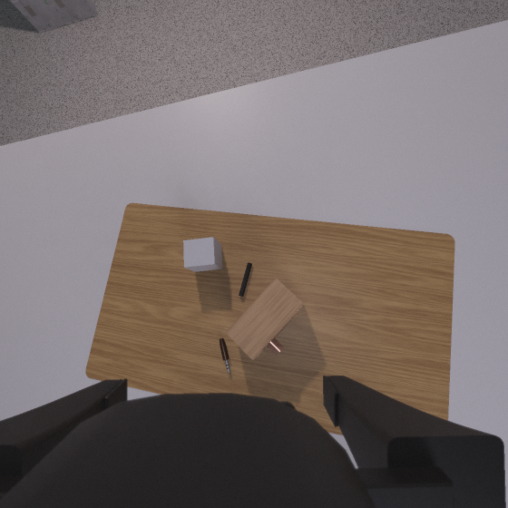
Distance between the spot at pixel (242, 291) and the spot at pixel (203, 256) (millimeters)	61
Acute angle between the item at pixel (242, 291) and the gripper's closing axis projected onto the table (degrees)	74
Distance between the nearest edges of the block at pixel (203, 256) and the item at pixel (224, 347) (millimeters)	80
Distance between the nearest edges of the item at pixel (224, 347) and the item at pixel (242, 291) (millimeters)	51
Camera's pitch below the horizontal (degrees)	75
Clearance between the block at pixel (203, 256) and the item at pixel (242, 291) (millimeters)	28
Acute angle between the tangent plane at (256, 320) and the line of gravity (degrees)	90
